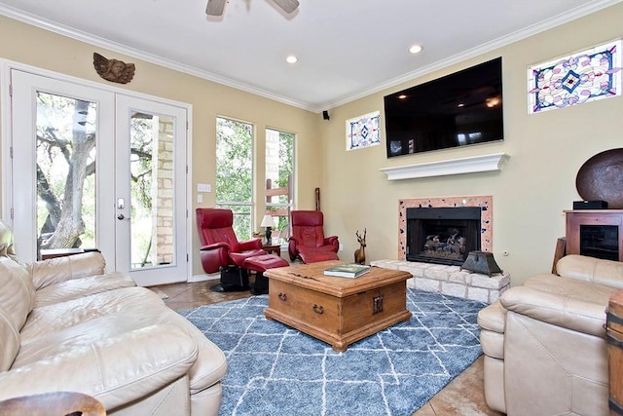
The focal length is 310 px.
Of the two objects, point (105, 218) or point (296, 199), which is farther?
point (296, 199)

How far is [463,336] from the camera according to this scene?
7.39ft

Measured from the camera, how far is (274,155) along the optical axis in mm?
5270

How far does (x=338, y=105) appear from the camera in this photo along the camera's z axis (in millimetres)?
5535

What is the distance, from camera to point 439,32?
3.41 m

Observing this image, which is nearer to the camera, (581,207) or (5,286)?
(5,286)

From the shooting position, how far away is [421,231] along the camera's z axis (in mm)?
4348

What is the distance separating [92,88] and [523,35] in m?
4.89

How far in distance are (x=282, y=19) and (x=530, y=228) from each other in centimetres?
346

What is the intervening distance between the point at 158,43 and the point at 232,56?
2.78 ft

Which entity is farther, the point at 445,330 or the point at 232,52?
the point at 232,52

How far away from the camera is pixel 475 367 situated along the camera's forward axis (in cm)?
183

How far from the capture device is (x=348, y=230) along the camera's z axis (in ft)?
17.6

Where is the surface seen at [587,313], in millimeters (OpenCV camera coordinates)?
(968, 369, 1071)

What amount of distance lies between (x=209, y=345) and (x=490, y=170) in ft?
12.0

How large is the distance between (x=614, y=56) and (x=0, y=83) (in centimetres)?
593

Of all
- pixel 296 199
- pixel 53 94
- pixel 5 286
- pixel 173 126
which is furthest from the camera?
pixel 296 199

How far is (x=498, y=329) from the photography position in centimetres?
132

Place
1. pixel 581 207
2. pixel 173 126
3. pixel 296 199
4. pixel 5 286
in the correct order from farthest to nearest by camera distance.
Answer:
pixel 296 199, pixel 173 126, pixel 581 207, pixel 5 286

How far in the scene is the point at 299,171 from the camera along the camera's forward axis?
5.56 meters

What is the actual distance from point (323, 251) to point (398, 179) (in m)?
1.56

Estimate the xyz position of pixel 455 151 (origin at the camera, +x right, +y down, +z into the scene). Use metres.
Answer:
(1.88, -0.74, 4.00)

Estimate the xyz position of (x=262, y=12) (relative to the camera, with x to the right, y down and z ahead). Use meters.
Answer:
(-0.48, -1.93, 3.01)
